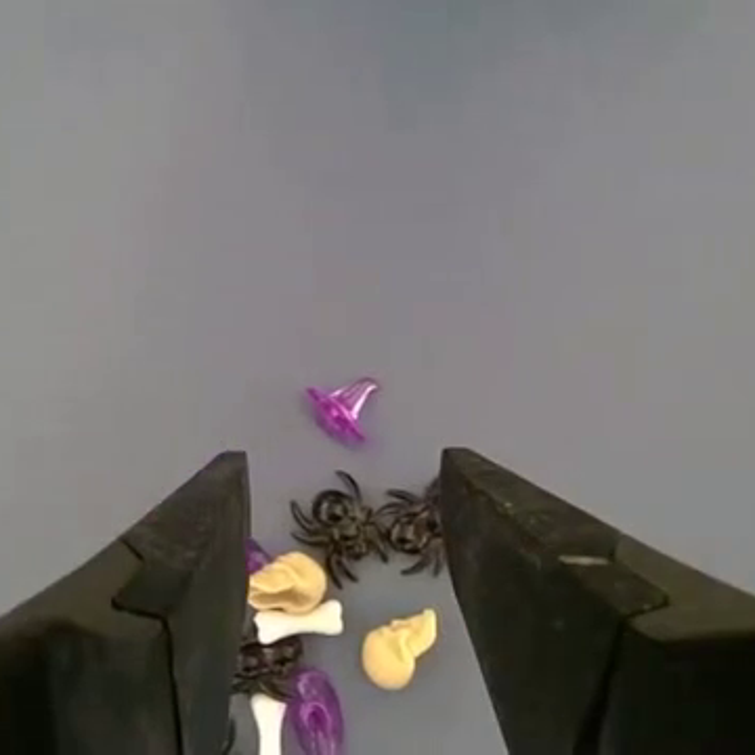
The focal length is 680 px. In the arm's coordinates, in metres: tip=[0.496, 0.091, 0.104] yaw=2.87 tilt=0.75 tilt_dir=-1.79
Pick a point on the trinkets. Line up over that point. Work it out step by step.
Trinkets: at (296, 626)
Spot straight below the gripper: (330, 570)
Offset right in the picture ≈ -0.010 m
Offset up in the picture ≈ -0.015 m
Picture right, in the arm's axes = (cos(yaw), sin(yaw)) = (cos(2.87), sin(2.87)) = (-0.963, 0.268)
Picture up, in the arm's axes = (-sin(yaw), cos(yaw)) = (-0.268, -0.963)
Move = offset right × picture right + offset up × picture up = -0.010 × (-0.963, 0.268) + (-0.015) × (-0.268, -0.963) = (0.014, 0.012) m
Goal = tip + move = (0.496, 0.091) + (0.014, 0.012) = (0.510, 0.103) m
Distance to move = √(0.014² + 0.012²) = 0.018 m
Lined up already (within 0.02 m)? 0.018 < 0.02, so yes
